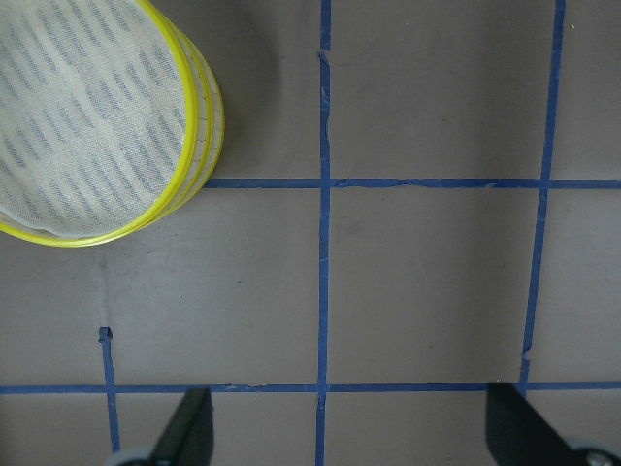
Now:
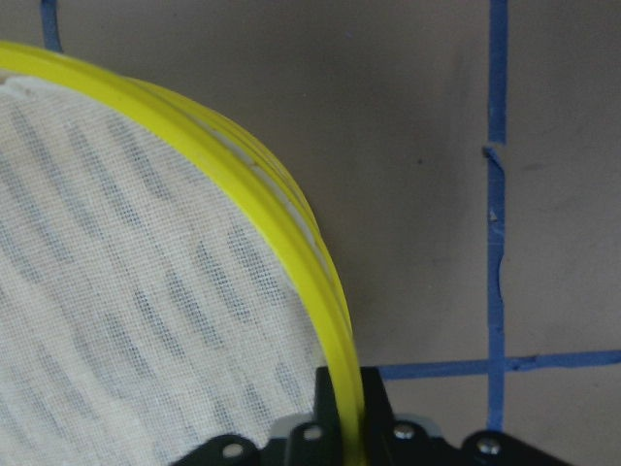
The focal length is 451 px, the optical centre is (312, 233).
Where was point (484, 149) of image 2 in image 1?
[318, 52]
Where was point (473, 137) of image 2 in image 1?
[312, 45]
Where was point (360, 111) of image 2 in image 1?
[249, 26]
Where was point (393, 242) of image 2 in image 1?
[267, 104]
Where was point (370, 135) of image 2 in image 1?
[254, 40]
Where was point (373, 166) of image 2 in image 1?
[256, 58]
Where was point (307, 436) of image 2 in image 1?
on the gripper
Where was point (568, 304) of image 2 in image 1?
[365, 148]
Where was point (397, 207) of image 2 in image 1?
[269, 83]
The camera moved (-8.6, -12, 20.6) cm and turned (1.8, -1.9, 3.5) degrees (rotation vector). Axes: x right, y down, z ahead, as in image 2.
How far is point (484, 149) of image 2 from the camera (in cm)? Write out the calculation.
Match in image 1: (318, 52)
Lens distortion: small
With the camera's turn undone = (318, 52) rotated by (-1.8, 1.9, -3.5) degrees = (322, 68)
Disparity in x = 322 − 484 = -162 px
Pixels from centre = 322 − 312 = 10 px
Depth = (focal length × move right − pixels from centre × move ahead) / disparity = (451 × (-8.6) − 10 × 20.6) / (-162) = (-3878.6 − 206) / (-162) = -4084.6 / (-162) = 25.2 cm
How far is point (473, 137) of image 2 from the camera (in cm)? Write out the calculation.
Match in image 1: (312, 45)
Lens distortion: small
With the camera's turn undone = (312, 45) rotated by (-1.8, 1.9, -3.5) degrees = (316, 61)
Disparity in x = 316 − 473 = -157 px
Pixels from centre = 316 − 312 = 4 px
Depth = (focal length × move right − pixels from centre × move ahead) / disparity = (451 × (-8.6) − 4 × 20.6) / (-157) = (-3878.6 − 82.4) / (-157) = -3961 / (-157) = 25.2 cm
